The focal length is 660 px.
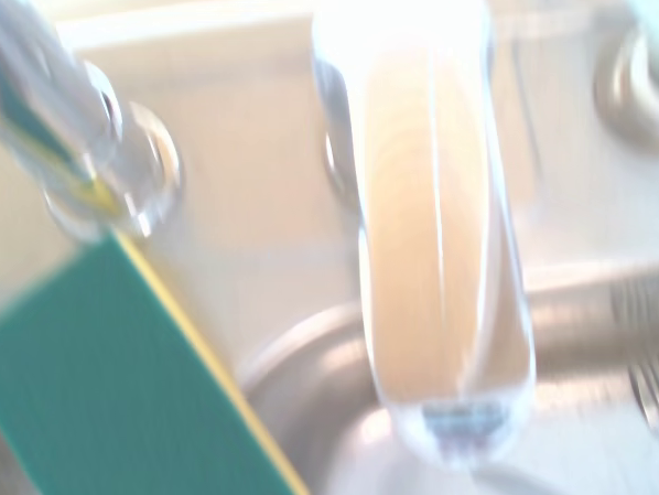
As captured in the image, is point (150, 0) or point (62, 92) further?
point (150, 0)

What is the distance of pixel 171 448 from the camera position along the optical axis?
0.206 meters

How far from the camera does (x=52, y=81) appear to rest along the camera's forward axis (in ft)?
0.552

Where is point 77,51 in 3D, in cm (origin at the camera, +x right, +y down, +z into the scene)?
(-9.4, -7.3, 25.1)

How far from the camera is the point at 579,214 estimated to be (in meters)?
0.231

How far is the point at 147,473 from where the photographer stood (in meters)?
0.204

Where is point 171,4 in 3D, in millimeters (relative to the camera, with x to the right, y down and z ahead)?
(-59, -91, 252)

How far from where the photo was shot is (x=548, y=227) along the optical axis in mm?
230

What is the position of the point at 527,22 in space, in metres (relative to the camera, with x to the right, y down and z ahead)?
(0.073, -0.083, 0.245)

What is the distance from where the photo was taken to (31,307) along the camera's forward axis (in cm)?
21.7

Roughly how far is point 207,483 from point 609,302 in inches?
5.67

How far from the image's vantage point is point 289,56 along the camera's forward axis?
0.246 m

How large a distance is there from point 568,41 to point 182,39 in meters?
0.143

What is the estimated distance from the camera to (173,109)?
245 millimetres

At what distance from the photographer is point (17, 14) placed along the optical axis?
5.93 inches

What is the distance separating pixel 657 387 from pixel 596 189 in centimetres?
7.0

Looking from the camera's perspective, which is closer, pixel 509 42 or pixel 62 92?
pixel 62 92

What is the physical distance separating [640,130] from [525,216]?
0.053 m

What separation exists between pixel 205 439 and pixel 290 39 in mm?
145

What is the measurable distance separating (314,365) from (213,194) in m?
0.071
